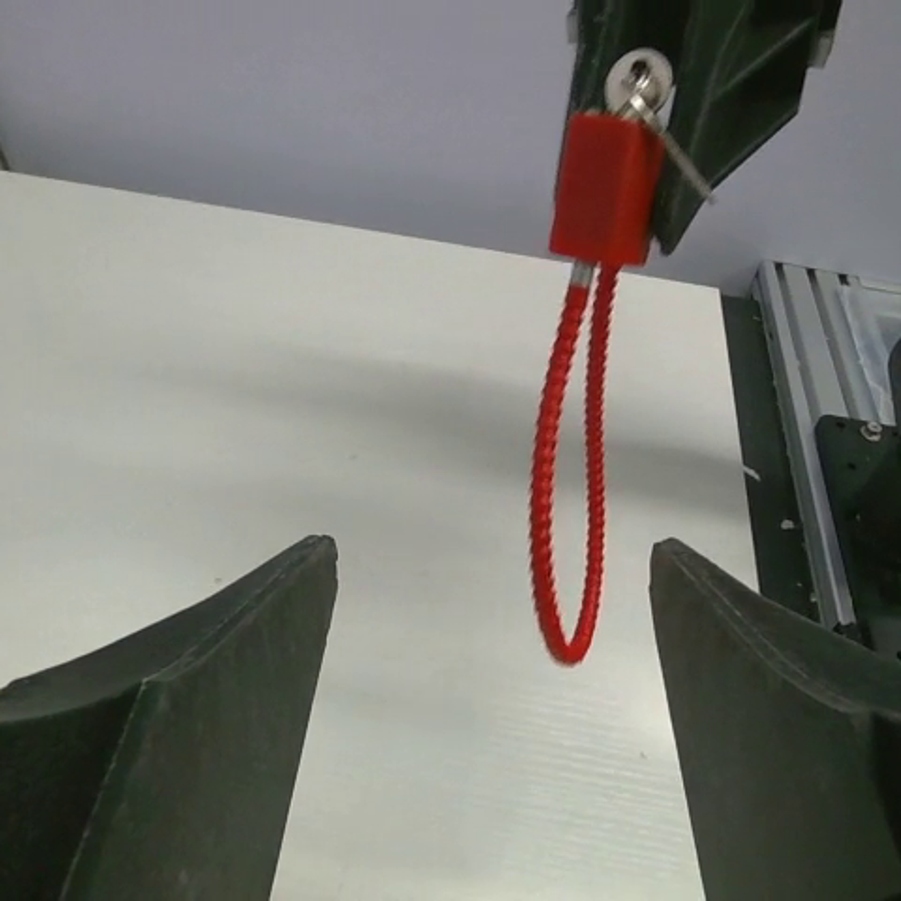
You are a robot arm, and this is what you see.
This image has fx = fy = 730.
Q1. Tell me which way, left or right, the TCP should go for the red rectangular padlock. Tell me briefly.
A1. Should be right.

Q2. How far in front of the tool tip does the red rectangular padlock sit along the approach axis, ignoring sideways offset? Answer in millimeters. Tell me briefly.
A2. 65 millimetres.

